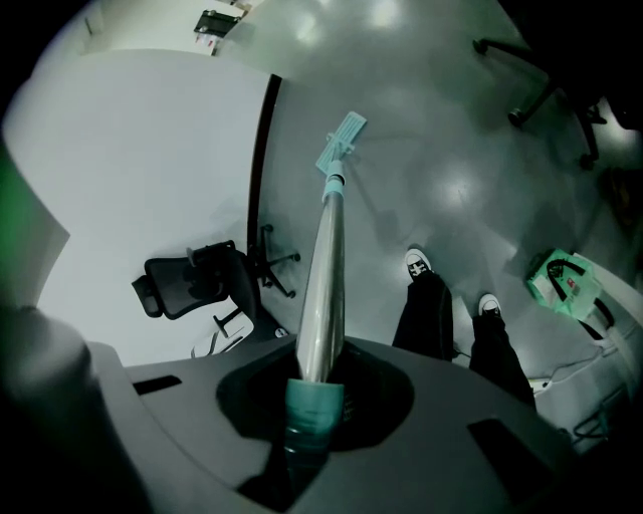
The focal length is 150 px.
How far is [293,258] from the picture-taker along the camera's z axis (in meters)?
1.123

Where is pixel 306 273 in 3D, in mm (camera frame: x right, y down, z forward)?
(-116, 118, 1152)

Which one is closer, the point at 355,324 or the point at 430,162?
the point at 430,162

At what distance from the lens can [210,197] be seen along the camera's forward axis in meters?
0.924

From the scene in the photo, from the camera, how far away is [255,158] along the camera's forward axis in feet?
3.342

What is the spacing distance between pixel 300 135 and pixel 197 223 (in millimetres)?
968

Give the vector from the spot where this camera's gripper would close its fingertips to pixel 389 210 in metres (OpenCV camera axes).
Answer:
(0.327, -0.281, 0.563)

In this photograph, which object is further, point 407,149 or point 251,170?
point 251,170

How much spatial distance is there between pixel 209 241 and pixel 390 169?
1.351 metres

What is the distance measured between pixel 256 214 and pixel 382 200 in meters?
1.104

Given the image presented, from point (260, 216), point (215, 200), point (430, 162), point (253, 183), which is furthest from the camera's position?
point (260, 216)

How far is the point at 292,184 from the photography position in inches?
38.70

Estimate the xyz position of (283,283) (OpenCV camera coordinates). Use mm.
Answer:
(-359, 240, 1389)

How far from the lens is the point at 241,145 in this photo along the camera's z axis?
88.5 cm

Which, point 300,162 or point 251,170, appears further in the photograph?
point 251,170

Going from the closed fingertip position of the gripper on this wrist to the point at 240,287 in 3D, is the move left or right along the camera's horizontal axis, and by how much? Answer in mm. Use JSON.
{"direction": "left", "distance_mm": 557}

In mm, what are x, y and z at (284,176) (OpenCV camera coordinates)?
(-270, -597, 1007)

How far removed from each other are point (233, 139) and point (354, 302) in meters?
1.411

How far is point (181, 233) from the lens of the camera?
0.858m

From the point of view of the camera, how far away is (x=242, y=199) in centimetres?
114.3

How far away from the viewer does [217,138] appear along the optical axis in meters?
0.730

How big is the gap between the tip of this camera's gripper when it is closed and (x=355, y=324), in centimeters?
101.2

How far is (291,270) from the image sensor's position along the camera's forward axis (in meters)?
1.256

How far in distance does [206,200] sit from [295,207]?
67.3 cm

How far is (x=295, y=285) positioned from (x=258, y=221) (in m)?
0.698

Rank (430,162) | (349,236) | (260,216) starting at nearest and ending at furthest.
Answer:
(430,162) → (349,236) → (260,216)

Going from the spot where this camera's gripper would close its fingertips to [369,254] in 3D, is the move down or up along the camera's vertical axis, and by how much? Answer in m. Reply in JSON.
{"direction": "up", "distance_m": 0.073}
